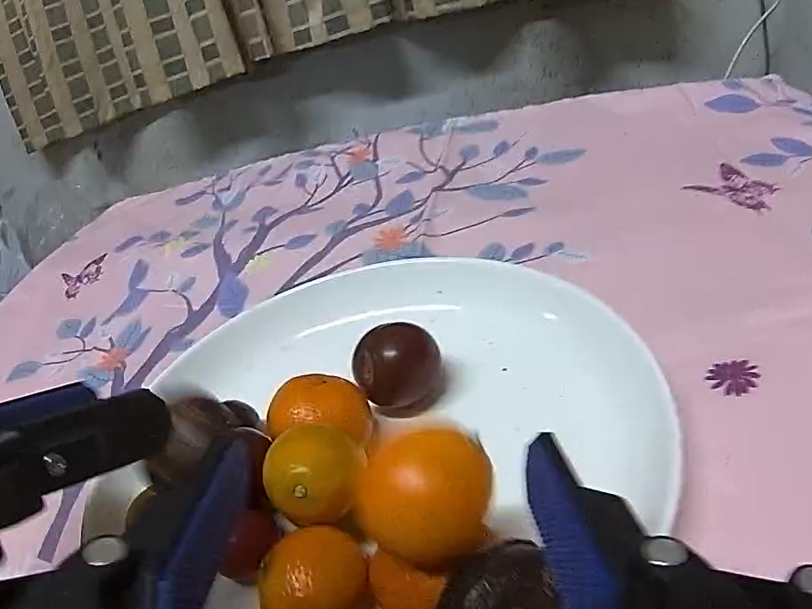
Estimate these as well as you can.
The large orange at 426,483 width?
3.9 centimetres

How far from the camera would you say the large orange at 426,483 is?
14.4 centimetres

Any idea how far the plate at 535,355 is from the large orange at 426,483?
13.1 centimetres

